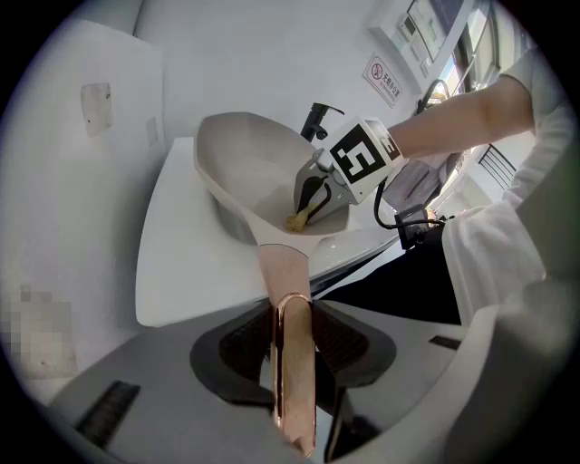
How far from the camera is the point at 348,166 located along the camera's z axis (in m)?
0.144

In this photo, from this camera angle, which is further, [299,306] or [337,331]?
[299,306]

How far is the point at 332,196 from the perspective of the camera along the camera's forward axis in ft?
0.693

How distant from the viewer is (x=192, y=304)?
10.0 cm

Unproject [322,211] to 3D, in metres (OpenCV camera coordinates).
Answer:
(0.056, -0.037, 0.236)

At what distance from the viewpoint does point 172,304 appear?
92mm

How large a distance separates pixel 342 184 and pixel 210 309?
216 mm

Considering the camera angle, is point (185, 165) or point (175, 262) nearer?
point (175, 262)

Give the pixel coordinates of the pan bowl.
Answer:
(258, 172)

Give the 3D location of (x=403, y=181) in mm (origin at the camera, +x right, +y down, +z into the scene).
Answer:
(755, -340, 726)

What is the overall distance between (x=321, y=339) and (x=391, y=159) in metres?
0.171

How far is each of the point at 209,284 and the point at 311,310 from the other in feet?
0.321

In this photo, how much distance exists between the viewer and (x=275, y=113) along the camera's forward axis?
13.57 inches

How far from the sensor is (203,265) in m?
0.126

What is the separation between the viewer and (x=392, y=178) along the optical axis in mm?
768

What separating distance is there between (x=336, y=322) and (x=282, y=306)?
0.046 meters

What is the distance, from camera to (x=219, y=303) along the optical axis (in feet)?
0.367

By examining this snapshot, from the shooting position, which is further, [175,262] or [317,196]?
[317,196]
